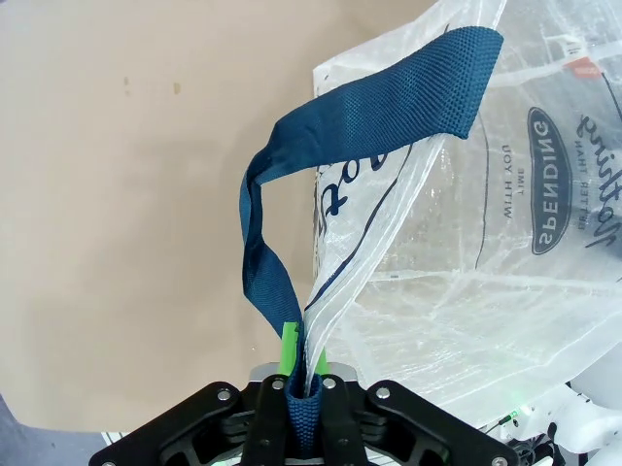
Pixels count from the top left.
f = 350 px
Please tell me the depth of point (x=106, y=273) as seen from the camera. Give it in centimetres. 32.9 cm.
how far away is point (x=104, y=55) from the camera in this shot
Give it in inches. 11.5 in.
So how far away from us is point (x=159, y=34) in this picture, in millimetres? 304 mm.
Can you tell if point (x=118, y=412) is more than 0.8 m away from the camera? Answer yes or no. No.
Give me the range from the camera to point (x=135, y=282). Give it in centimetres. 33.9 cm.
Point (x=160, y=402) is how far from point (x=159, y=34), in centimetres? 41.2 cm.
